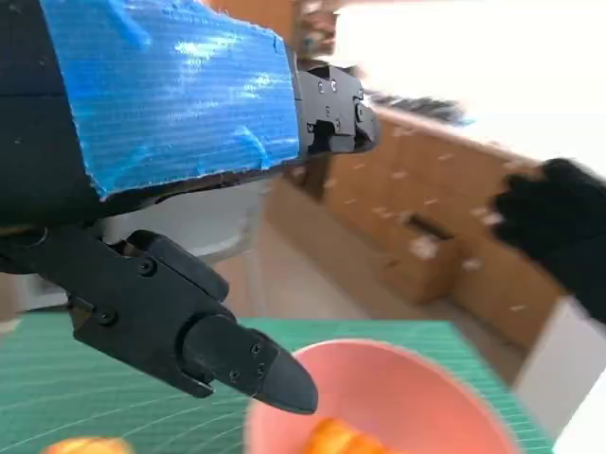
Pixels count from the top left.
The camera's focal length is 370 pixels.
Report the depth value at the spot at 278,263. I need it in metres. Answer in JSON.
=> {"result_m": 2.15}
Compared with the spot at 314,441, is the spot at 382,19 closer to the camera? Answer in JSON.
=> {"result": false}
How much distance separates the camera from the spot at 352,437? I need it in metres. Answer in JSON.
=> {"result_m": 0.29}
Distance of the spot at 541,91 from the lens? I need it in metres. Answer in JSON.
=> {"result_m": 1.69}
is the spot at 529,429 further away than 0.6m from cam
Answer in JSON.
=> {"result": false}
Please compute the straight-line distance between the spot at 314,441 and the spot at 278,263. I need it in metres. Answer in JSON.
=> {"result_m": 1.86}
